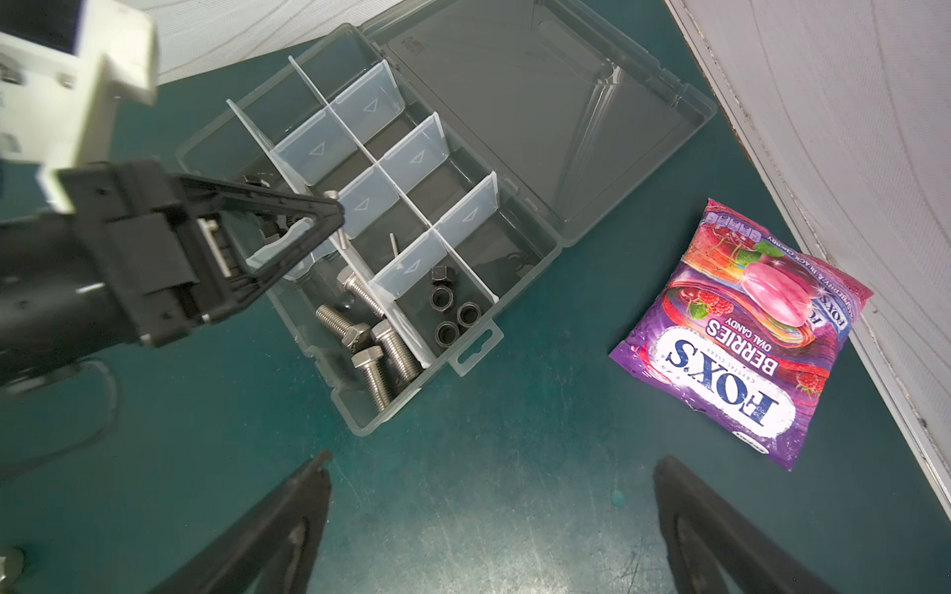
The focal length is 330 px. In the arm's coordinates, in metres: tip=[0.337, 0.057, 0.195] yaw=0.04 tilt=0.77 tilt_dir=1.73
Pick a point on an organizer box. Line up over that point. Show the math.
Organizer box: pixel (465, 355)
Where the gripper would land: (507, 423)
Gap right in the image ≈ -0.030 m
Gap up in the image ≈ 0.048 m
Image right, in the arm's axes = (cos(yaw), sin(yaw)) = (cos(0.04), sin(0.04)) = (0.999, 0.040)
Image up, in the arm's axes = (-sin(yaw), cos(yaw)) = (-0.040, 0.999)
Move = gap right · image right + gap up · image up = -0.030 · (0.999, 0.040) + 0.048 · (-0.040, 0.999) = (-0.032, 0.047) m
Target = tip + move = (0.337, 0.057) + (-0.032, 0.047) = (0.305, 0.104) m
Distance to move = √((-0.032)² + 0.047²) = 0.057 m
Already lined up (within 0.02 m)? 0.057 ≥ 0.02, so no
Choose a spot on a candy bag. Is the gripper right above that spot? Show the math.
Candy bag: pixel (746, 334)
Where the gripper would land: (507, 423)
Gap right in the image ≈ 0.177 m
Gap up in the image ≈ 0.060 m
Image right, in the arm's axes = (cos(yaw), sin(yaw)) = (cos(0.04), sin(0.04)) = (0.999, 0.040)
Image up, in the arm's axes = (-sin(yaw), cos(yaw)) = (-0.040, 0.999)
Move = gap right · image right + gap up · image up = 0.177 · (0.999, 0.040) + 0.060 · (-0.040, 0.999) = (0.174, 0.067) m
Target = tip + move = (0.337, 0.057) + (0.174, 0.067) = (0.511, 0.124) m
Distance to move = √(0.174² + 0.067²) = 0.186 m
Lined up (within 0.02 m)? 0.186 ≥ 0.02, so no
